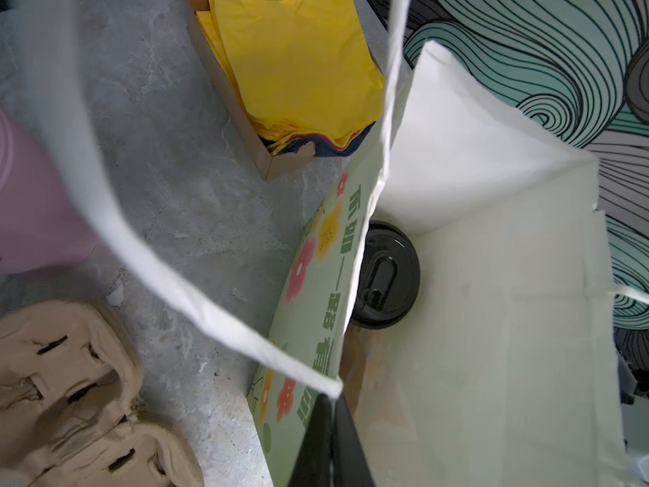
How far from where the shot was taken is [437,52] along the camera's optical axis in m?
0.12

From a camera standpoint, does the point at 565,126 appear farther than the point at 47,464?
Yes

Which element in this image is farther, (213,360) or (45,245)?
(213,360)

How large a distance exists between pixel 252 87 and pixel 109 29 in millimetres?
184

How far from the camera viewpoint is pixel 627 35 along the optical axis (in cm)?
35.5

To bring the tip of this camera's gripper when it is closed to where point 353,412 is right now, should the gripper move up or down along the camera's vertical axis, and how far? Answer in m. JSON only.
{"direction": "down", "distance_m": 0.102}

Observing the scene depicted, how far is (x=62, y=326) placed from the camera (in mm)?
231

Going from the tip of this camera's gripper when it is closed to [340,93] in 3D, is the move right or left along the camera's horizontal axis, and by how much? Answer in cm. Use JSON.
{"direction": "right", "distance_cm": 2.3}

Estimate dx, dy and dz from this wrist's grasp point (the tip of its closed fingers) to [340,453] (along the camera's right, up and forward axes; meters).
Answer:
(0.004, 0.005, -0.027)

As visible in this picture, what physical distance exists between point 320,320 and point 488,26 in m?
0.56

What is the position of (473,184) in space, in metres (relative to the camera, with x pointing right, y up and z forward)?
(0.101, 0.037, 0.185)

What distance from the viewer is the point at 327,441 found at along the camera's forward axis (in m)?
0.07

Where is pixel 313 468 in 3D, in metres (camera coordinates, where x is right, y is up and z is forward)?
(-0.002, -0.048, 0.061)

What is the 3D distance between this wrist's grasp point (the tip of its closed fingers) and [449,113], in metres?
0.14

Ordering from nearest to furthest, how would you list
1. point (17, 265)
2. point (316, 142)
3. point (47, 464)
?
point (47, 464), point (17, 265), point (316, 142)

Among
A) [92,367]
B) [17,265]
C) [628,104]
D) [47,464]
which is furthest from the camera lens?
[628,104]

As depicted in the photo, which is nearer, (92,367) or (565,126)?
(92,367)

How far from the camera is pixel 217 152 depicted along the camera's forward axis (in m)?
0.35

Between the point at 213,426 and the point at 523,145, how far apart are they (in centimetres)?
35.4

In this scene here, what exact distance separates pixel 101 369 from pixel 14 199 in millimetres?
148

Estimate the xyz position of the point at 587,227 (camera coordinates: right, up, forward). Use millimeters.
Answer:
(150, 8, 154)

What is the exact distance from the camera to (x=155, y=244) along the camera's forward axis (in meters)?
0.31

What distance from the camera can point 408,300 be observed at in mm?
227

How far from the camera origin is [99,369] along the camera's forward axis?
243mm

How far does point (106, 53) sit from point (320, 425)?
0.45m

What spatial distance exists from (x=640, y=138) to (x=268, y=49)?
53.7 cm

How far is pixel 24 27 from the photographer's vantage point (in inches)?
12.15
